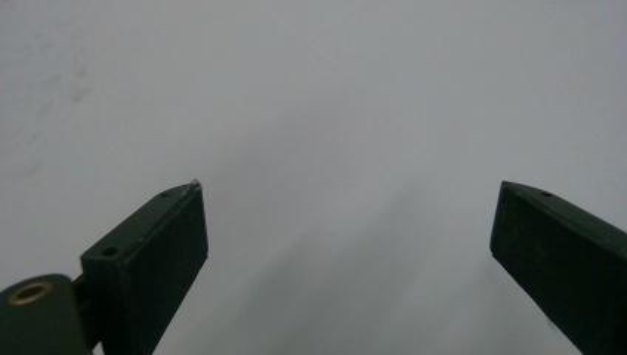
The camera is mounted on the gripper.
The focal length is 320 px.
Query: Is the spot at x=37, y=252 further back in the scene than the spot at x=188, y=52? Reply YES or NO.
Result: NO
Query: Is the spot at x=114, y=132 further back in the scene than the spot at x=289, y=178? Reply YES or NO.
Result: YES
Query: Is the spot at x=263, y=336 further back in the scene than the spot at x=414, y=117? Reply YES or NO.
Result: NO
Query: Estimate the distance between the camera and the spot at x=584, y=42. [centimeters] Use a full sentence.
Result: Looking through the camera, the spot at x=584, y=42 is about 17.9 centimeters away.
